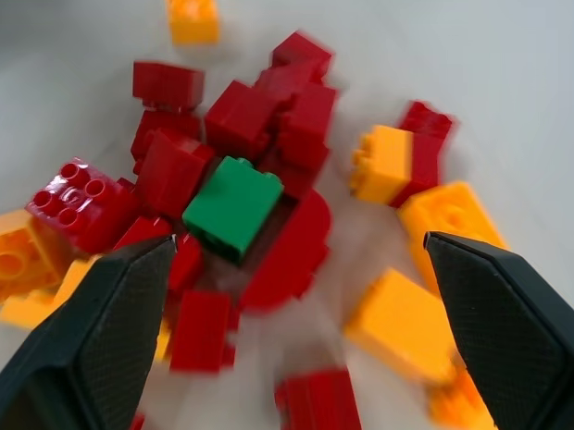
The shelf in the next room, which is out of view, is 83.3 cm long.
Q: Depth to the surface at (93, 242), please.
A: Roughly 14.3 cm
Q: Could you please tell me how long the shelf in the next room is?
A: 83.3 cm
Q: What's the distance to the green block seen at (232, 206) from the camera position?
A: Roughly 15.0 cm
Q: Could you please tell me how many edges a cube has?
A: Twelve edges
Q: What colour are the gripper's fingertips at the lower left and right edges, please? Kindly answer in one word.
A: Black
Q: Camera distance of the surface at (143, 223)?
A: Roughly 14.7 cm
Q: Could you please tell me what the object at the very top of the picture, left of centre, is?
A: It is a small yellow-orange toy building brick.
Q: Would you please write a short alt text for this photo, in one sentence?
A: A robot gripper's two fingertips reach over a scattered pile of colourful toy building bricks on a pale surface.
